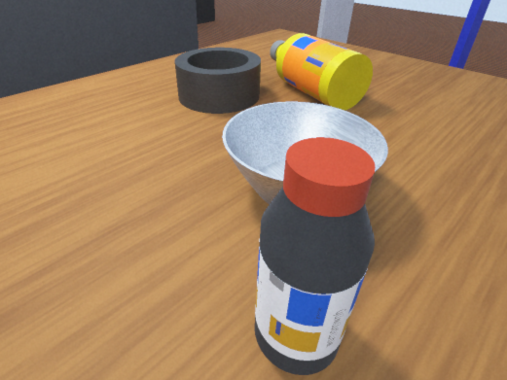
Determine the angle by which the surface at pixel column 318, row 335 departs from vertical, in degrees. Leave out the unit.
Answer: 0
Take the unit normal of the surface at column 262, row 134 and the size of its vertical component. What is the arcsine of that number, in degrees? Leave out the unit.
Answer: 29
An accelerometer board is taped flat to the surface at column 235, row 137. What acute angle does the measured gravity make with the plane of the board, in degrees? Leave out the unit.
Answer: 27
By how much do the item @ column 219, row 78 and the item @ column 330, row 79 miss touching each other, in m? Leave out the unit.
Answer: 0.03
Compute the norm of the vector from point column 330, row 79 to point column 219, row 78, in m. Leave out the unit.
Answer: 0.12
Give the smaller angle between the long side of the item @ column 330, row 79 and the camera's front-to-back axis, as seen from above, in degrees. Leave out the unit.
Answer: 32
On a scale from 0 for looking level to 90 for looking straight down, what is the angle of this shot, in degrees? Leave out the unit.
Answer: 39
